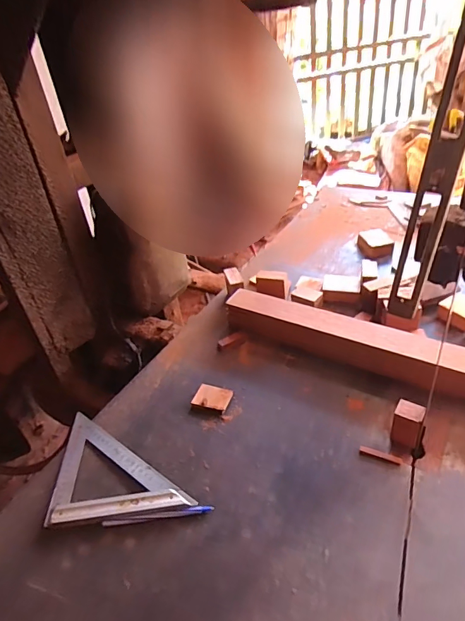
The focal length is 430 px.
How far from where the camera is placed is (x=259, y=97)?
2.024m

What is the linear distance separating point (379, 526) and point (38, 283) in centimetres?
68.9

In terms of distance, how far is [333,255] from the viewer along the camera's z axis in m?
1.001

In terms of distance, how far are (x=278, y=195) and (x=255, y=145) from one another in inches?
11.81

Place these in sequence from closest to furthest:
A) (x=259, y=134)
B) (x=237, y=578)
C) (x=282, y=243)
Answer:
(x=237, y=578), (x=282, y=243), (x=259, y=134)

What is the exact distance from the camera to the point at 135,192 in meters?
1.263

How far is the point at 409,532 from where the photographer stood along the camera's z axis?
1.582 feet

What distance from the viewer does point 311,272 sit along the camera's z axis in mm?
945

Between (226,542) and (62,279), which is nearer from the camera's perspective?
(226,542)

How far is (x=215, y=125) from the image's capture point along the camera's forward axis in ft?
6.332

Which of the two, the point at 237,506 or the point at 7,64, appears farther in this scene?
the point at 7,64

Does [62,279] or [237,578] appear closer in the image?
[237,578]

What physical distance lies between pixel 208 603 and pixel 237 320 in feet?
1.509

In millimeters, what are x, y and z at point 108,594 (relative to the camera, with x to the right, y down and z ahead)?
(-136, 309, 464)

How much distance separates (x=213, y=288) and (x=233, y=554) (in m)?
0.644

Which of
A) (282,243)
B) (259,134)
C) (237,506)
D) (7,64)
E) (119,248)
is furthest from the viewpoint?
(259,134)

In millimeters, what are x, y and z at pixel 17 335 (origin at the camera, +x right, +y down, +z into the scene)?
(-573, 66, 1132)

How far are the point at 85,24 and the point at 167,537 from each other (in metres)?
1.090

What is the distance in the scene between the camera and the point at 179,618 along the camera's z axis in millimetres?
439

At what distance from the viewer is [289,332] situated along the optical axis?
0.725 m

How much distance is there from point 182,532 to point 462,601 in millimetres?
303

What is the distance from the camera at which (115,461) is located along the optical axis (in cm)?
59.4

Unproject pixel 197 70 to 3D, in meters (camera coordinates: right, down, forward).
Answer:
(-0.145, -0.989, 1.754)
